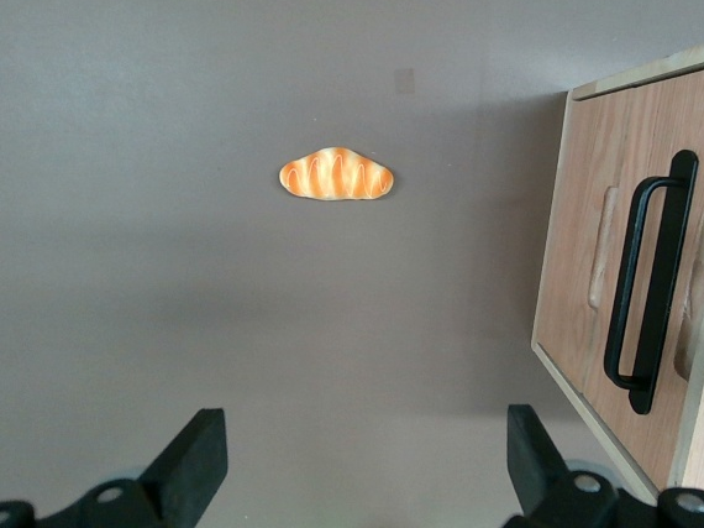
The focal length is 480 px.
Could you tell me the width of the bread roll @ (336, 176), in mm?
62 millimetres
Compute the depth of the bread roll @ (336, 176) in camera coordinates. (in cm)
56.9 centimetres
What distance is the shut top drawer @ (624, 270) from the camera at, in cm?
36.6 centimetres
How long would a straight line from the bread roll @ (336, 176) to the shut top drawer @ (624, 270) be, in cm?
33.5 centimetres
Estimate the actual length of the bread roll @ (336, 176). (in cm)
13.6 centimetres
